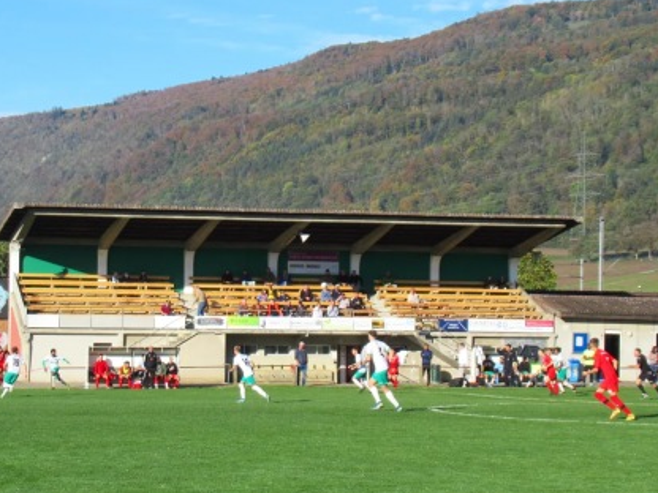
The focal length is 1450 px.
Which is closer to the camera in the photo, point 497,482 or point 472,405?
point 497,482

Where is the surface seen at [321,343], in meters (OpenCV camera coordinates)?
(-0.29, 4.00, 59.77)

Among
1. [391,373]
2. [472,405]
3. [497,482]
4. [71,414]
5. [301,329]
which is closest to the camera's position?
[497,482]

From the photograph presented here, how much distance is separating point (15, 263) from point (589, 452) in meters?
43.4

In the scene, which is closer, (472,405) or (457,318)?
(472,405)

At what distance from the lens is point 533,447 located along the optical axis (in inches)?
907

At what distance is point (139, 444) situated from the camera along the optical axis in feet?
74.9

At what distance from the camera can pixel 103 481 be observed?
698 inches

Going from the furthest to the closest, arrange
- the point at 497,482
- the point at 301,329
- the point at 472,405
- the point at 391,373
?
the point at 301,329 → the point at 391,373 → the point at 472,405 → the point at 497,482

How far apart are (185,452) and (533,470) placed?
5220 mm

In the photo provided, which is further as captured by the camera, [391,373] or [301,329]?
[301,329]

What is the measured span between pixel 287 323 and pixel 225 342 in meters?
2.58

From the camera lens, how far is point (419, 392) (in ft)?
153

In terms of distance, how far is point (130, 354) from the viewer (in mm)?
53216

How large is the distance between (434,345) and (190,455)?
3895 centimetres

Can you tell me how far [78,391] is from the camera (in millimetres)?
47645

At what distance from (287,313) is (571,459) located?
127 feet

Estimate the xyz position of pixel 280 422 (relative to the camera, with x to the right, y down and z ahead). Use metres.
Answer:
(-0.95, 3.48, 28.72)

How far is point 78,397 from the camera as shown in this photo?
42123 mm

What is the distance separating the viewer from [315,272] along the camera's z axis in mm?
65316

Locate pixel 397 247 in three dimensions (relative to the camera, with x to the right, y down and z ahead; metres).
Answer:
(3.16, 0.04, 66.73)

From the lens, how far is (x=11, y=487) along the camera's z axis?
17110mm

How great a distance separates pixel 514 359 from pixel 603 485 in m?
39.3
